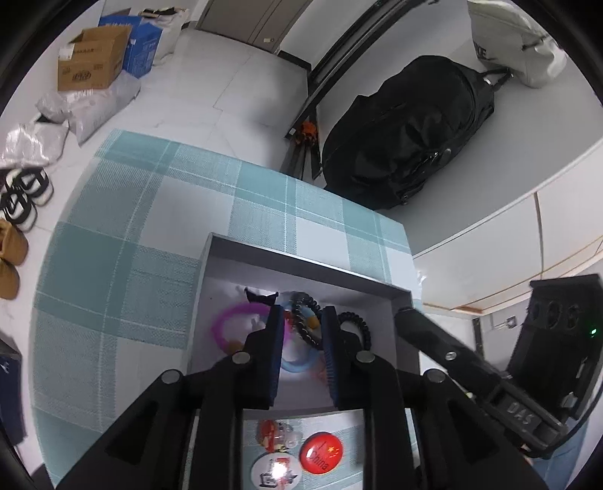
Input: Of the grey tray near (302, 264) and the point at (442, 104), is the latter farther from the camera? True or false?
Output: True
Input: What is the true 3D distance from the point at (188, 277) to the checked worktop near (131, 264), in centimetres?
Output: Approx. 4.7 centimetres
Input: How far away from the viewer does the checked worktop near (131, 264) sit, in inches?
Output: Approx. 5.5 inches
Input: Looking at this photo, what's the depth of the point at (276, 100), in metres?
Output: Approx. 1.146 metres
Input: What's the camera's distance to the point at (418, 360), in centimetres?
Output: Approx. 16.8 centimetres
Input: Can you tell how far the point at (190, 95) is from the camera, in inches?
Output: Approx. 31.8 inches
